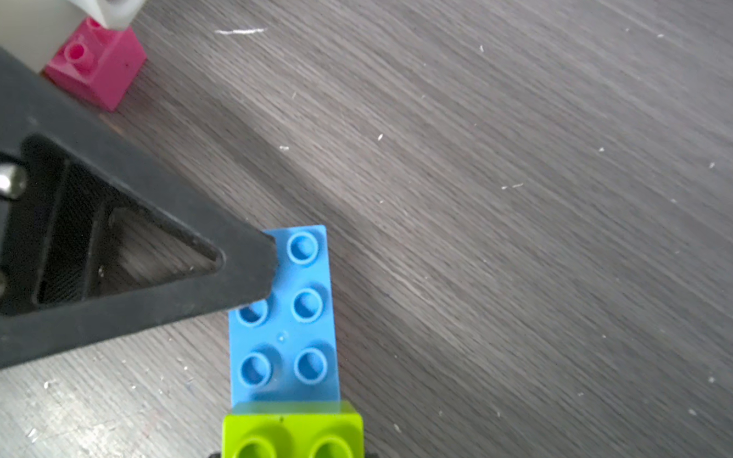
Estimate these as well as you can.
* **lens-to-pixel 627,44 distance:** 7.6 inches.
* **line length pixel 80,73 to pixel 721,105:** 10.6 inches.
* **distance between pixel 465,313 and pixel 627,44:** 5.4 inches.
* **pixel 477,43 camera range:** 7.3 inches.
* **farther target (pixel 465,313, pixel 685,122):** Pixel 685,122.
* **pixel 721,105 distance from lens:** 7.4 inches.
